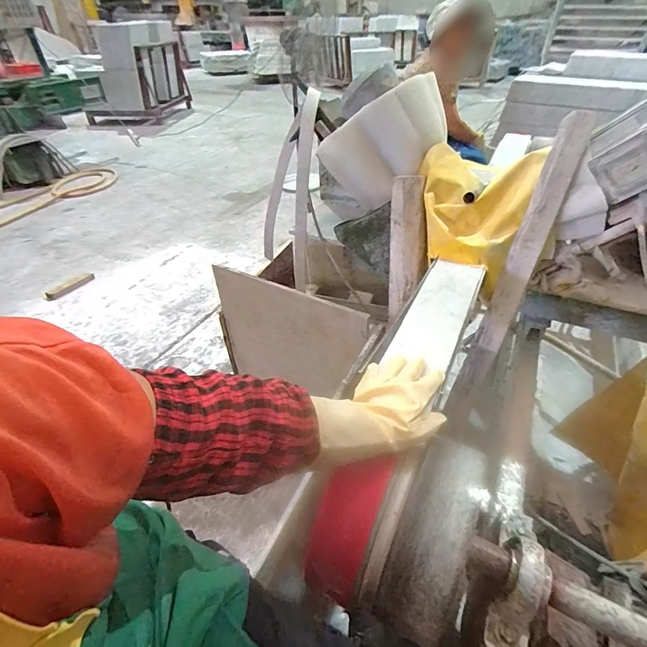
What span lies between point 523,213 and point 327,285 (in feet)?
3.914

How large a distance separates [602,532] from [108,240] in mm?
2867

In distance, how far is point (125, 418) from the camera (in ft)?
0.705

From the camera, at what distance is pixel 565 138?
0.729 meters

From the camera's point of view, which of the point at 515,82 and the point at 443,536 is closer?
the point at 443,536

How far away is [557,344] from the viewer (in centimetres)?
161.8

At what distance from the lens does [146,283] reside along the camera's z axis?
2104mm

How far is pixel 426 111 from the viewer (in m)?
0.854

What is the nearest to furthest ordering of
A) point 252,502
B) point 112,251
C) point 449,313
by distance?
point 449,313
point 252,502
point 112,251

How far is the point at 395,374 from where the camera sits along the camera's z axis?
1.825 ft

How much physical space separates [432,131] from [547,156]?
25.2 centimetres

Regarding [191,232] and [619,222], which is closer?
[619,222]

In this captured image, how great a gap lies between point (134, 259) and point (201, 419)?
2367mm

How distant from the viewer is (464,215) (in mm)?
837

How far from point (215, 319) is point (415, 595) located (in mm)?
1576

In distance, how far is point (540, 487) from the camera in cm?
124.3

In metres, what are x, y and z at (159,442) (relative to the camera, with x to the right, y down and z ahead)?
(-0.108, 0.078, 0.245)

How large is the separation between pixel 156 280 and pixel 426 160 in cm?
173.2

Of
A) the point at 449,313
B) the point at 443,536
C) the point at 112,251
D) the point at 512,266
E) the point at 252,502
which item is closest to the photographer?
the point at 443,536

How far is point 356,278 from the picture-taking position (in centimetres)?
187.6

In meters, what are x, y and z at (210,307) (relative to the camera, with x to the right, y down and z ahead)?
(-0.597, -0.086, 1.966)

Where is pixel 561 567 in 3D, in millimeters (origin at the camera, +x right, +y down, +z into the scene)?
(379, 388, 593)
